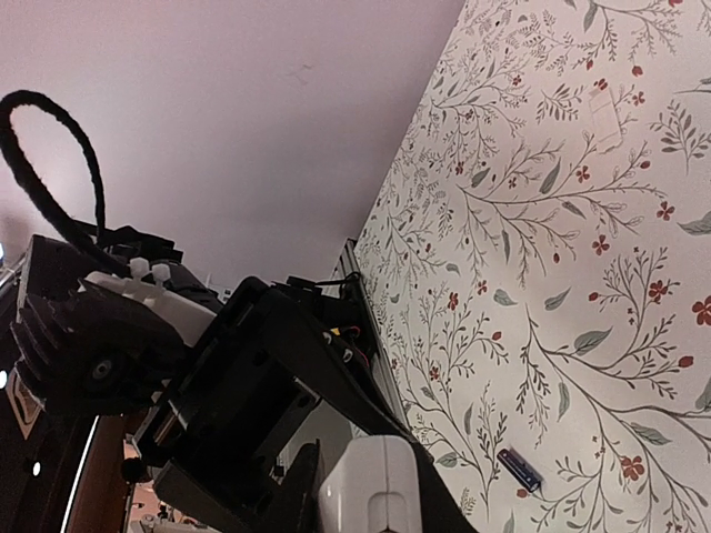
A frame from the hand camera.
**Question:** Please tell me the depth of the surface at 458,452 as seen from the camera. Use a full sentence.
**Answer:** The surface at 458,452 is at a depth of 30.3 cm.

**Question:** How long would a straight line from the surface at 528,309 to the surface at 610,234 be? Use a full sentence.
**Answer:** The straight-line distance between the surface at 528,309 and the surface at 610,234 is 9.0 cm.

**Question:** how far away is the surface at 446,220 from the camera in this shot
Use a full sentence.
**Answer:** The depth of the surface at 446,220 is 43.6 cm.

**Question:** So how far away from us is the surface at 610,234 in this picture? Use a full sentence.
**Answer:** The estimated depth of the surface at 610,234 from the camera is 21.8 cm.

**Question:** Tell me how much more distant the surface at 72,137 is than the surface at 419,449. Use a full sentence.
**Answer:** Relative to the camera, the surface at 72,137 is deeper than the surface at 419,449 by 49.0 cm.

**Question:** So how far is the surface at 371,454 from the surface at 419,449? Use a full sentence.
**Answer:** Taking depth into account, the surface at 371,454 and the surface at 419,449 are 2.4 cm apart.

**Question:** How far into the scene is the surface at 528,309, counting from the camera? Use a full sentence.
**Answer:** The depth of the surface at 528,309 is 27.9 cm.

